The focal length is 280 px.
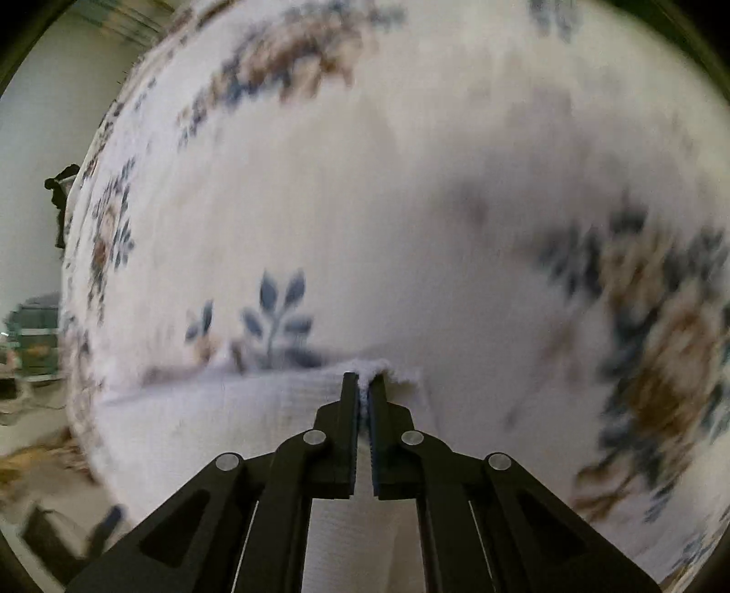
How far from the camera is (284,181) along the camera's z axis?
14.7 centimetres

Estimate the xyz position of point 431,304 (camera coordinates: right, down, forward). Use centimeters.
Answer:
(2.9, 0.2, 12.2)

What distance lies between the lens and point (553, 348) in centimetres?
10.4

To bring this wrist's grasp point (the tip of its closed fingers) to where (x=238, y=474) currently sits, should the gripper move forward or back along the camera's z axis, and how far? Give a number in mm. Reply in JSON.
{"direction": "back", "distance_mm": 68}

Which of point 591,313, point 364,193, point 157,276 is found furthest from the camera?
point 157,276

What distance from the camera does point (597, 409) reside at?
93 mm

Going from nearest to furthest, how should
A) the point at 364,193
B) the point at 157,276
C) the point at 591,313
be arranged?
the point at 591,313
the point at 364,193
the point at 157,276

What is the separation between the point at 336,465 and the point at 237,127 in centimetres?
21.1

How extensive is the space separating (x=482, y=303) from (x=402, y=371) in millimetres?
47

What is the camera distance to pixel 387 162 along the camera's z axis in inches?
5.00

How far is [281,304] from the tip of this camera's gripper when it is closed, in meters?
0.061

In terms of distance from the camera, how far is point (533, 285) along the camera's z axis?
107mm

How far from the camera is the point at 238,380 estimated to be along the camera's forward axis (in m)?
0.156

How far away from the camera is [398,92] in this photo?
12.3cm

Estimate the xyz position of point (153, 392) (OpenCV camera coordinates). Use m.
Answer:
(-0.189, 0.082, 0.188)

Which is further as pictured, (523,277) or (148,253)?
(148,253)

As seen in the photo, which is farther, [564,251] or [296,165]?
[296,165]

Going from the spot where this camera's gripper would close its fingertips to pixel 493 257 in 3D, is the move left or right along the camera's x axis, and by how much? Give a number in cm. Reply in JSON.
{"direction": "right", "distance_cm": 5.4}

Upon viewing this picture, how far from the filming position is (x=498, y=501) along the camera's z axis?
52mm

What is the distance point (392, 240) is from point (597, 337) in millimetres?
108

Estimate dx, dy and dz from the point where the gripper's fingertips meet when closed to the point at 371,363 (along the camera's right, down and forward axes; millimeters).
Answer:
(1, -7, 0)

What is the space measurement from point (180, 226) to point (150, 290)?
0.217ft

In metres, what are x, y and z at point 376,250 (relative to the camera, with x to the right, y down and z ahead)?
(0.005, -0.023, 0.130)

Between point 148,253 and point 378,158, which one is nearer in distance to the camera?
point 378,158

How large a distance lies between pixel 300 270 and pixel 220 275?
0.203ft

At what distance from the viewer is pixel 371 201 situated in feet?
0.428

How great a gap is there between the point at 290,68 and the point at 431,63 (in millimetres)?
102
